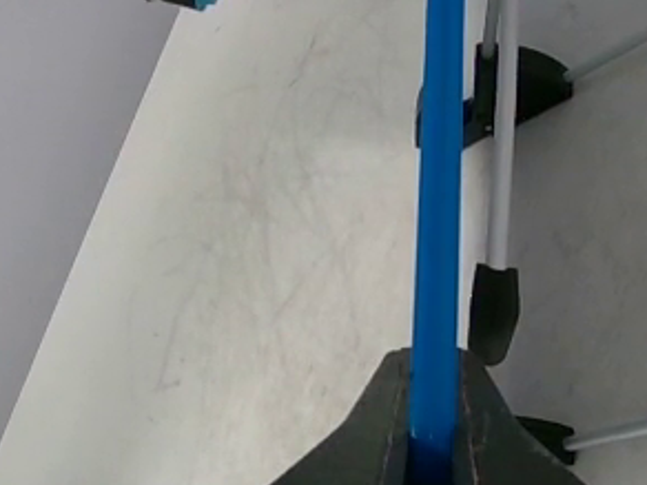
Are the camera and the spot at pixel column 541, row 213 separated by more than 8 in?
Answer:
yes
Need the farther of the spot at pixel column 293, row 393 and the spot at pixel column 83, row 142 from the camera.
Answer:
spot at pixel column 83, row 142
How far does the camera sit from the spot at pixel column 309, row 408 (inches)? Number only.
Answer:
16.3
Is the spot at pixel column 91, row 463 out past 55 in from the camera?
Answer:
no
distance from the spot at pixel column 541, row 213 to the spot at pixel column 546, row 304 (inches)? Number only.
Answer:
1.5
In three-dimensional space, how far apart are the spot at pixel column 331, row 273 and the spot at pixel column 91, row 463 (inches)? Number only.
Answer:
10.0
